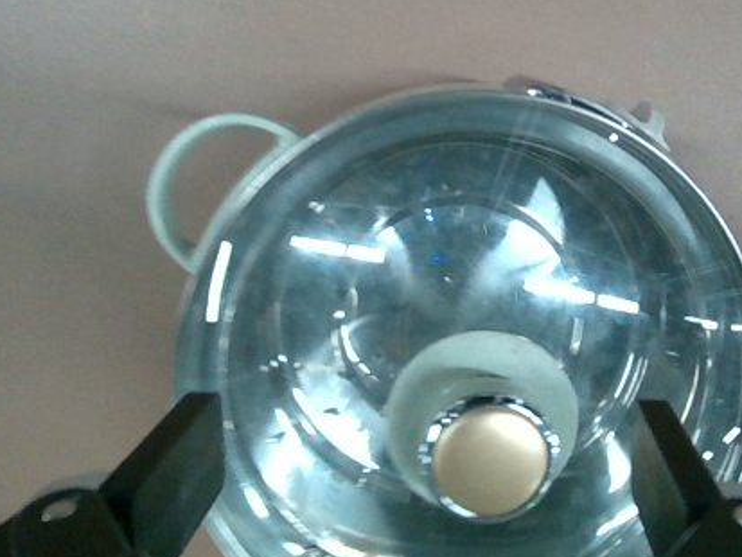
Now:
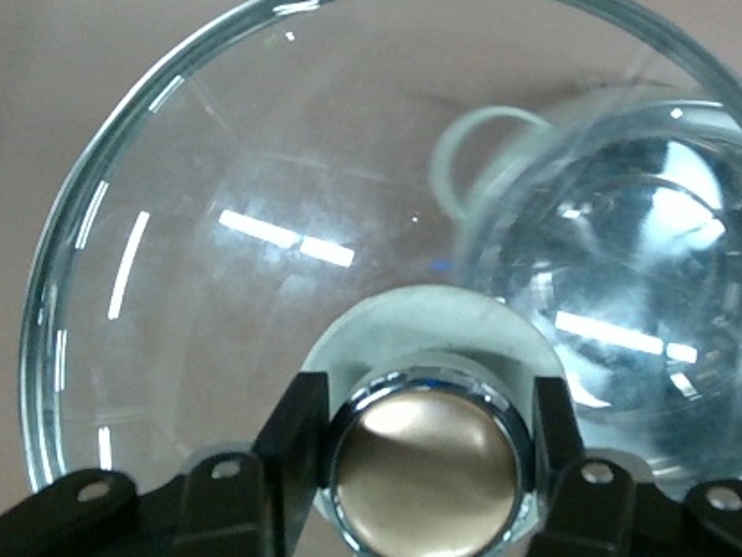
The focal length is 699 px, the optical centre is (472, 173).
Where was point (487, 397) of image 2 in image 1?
moved
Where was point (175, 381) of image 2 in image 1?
out of view
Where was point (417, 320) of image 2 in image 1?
moved
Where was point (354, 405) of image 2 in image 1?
moved
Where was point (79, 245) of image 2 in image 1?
out of view
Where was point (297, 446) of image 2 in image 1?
on the gripper
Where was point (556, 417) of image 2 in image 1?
on the gripper
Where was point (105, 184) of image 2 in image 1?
out of view
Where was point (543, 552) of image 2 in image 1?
on the gripper
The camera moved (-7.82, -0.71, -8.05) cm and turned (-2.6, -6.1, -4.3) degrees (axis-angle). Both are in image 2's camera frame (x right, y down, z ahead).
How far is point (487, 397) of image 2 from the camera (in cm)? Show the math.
In image 1: it moved, so can't triangulate
Estimated depth: about 13.7 cm
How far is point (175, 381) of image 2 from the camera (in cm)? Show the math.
In image 1: out of view, so can't triangulate
Estimated depth: about 23.9 cm
